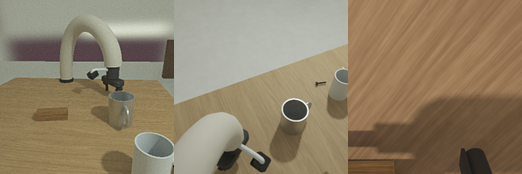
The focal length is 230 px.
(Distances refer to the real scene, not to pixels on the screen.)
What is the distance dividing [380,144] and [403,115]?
2.5 centimetres

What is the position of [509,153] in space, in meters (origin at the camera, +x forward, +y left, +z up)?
(0.151, -0.046, -0.041)

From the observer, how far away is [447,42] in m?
0.113

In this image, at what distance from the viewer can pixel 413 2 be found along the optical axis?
0.103 meters

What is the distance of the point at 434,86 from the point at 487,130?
4.4 cm

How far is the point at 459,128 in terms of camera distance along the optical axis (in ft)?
0.453

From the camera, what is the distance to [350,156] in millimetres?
141

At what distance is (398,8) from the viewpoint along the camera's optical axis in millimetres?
103

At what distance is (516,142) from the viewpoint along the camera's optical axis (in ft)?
0.480

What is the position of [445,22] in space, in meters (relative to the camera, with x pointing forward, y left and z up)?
(0.109, -0.005, 0.030)

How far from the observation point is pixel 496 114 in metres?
0.136

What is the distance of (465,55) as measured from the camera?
117 mm

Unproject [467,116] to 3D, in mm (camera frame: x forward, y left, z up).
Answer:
(135, -18, -17)

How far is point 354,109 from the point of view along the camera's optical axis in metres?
0.126
